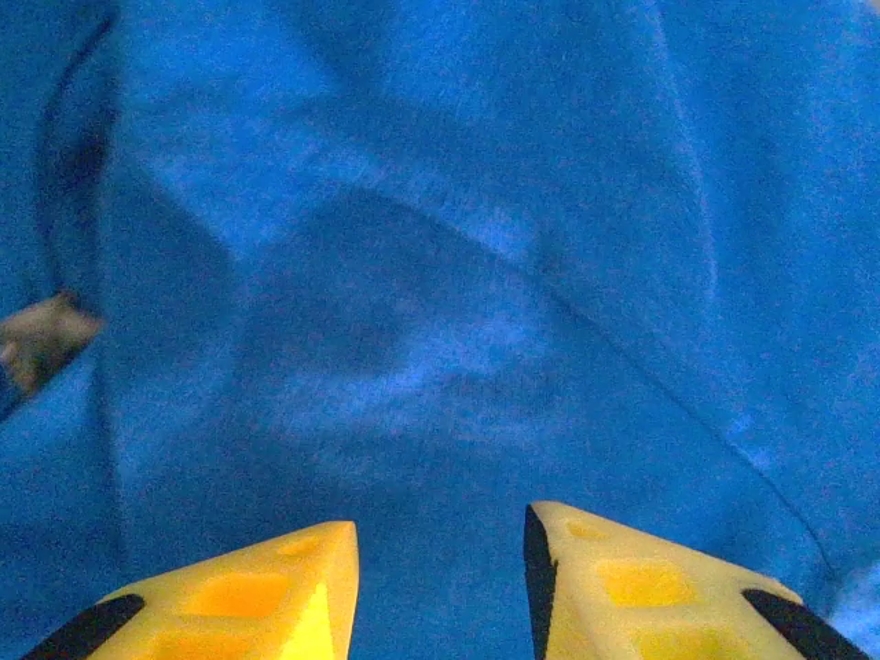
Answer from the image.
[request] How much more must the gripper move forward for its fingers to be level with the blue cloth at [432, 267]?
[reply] Roughly 1.3 in.
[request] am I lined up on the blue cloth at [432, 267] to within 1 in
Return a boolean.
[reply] false
